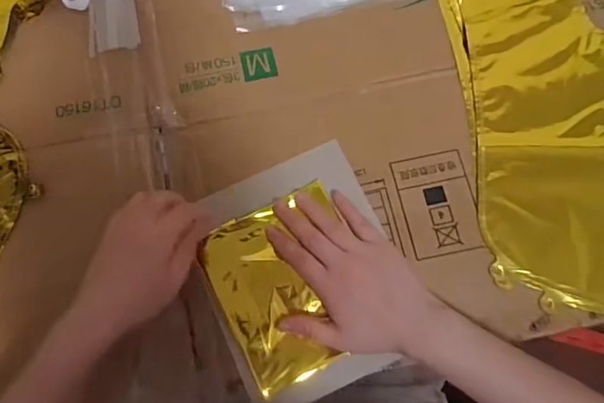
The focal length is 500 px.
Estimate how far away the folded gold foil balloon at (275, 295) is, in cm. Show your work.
Edge pixels: (226, 221), (305, 380)
True size ≈ 15.3 cm
Size in the image = √((305 − 226)² + (380 − 221)²) = 178 px
Distance = focal length × true size / size in the image = 500 × 15.3 / 178 = 43.0 cm
